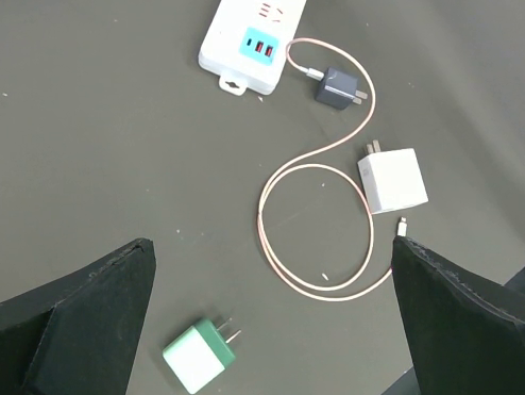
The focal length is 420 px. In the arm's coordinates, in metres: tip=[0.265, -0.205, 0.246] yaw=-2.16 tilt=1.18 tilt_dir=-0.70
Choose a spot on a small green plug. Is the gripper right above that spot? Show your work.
Small green plug: pixel (198, 354)
Going straight down, the gripper lands at: (204, 291)
Error right in the image ≈ -0.005 m
Error up in the image ≈ -0.050 m
Image right, in the arm's axes = (cos(yaw), sin(yaw)) = (cos(-2.16), sin(-2.16)) = (-0.556, -0.831)
Image up, in the arm's axes = (-sin(yaw), cos(yaw)) = (0.831, -0.556)
Move = error right × image right + error up × image up = -0.005 × (-0.556, -0.831) + (-0.050) × (0.831, -0.556) = (-0.039, 0.032) m
Target = tip + move = (0.265, -0.205) + (-0.039, 0.032) = (0.226, -0.173) m
Distance to move = √((-0.039)² + 0.032²) = 0.050 m
Lined up (within 0.02 m)? 0.050 ≥ 0.02, so no
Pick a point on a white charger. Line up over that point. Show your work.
White charger: pixel (392, 179)
Going straight down, the gripper lands at: (204, 291)
Error right in the image ≈ 0.174 m
Error up in the image ≈ 0.108 m
Image right, in the arm's axes = (cos(yaw), sin(yaw)) = (cos(-2.16), sin(-2.16)) = (-0.556, -0.831)
Image up, in the arm's axes = (-sin(yaw), cos(yaw)) = (0.831, -0.556)
Move = error right × image right + error up × image up = 0.174 × (-0.556, -0.831) + 0.108 × (0.831, -0.556) = (-0.007, -0.205) m
Target = tip + move = (0.265, -0.205) + (-0.007, -0.205) = (0.258, -0.410) m
Distance to move = √((-0.007)² + (-0.205)²) = 0.205 m
Lined up to begin with (within 0.02 m)? 0.205 ≥ 0.02, so no
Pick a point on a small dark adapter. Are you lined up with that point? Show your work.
Small dark adapter: pixel (338, 88)
Going straight down, the gripper lands at: (204, 291)
Error right in the image ≈ 0.119 m
Error up in the image ≈ 0.196 m
Image right, in the arm's axes = (cos(yaw), sin(yaw)) = (cos(-2.16), sin(-2.16)) = (-0.556, -0.831)
Image up, in the arm's axes = (-sin(yaw), cos(yaw)) = (0.831, -0.556)
Move = error right × image right + error up × image up = 0.119 × (-0.556, -0.831) + 0.196 × (0.831, -0.556) = (0.097, -0.208) m
Target = tip + move = (0.265, -0.205) + (0.097, -0.208) = (0.362, -0.413) m
Distance to move = √(0.097² + (-0.208)²) = 0.230 m
Lined up (within 0.02 m)? 0.230 ≥ 0.02, so no
